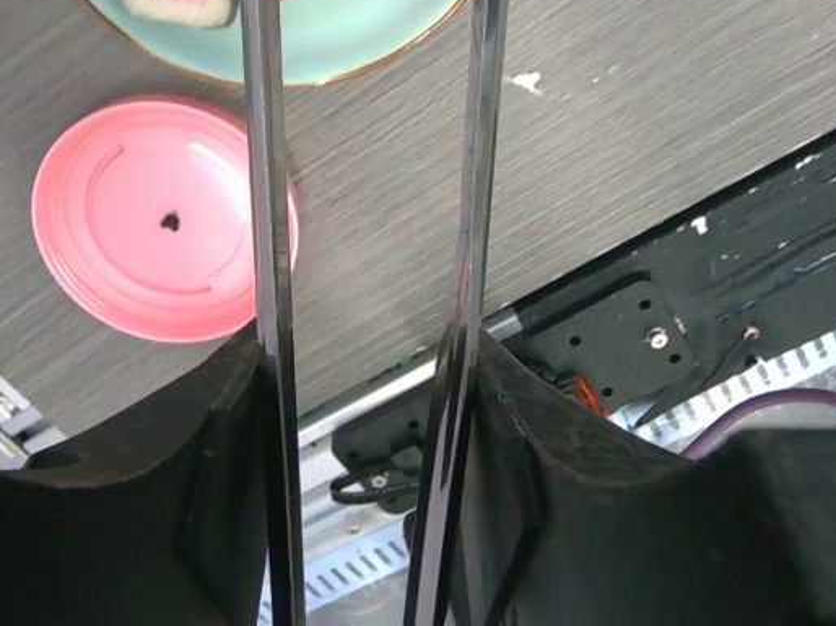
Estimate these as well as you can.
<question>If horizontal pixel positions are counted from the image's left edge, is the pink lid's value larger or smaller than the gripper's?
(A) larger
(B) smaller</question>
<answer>(B) smaller</answer>
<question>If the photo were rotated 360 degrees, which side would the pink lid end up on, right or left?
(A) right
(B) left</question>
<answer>(B) left</answer>
